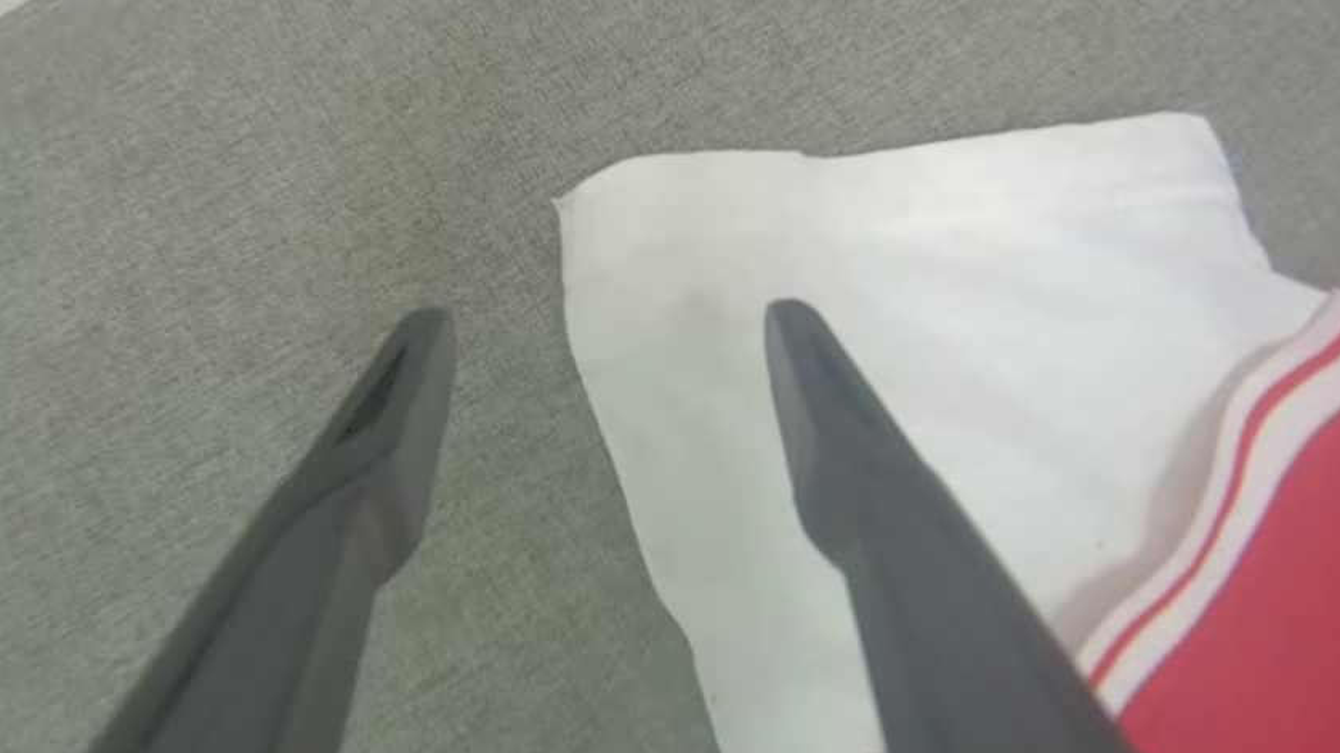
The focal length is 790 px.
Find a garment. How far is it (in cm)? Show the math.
Position in the image: (1047, 292)
Endpoints: (638, 536), (1316, 291)
Apparent size = √((1316 − 638)² + (536 − 291)²) = 721 px
Actual size ≈ 14.0 cm
Distance = focal length × actual size ÷ apparent size = 790 × 14.0 ÷ 721 = 15.3 cm
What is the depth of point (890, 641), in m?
0.066
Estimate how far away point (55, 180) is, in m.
0.149
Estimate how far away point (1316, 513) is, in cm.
14.5
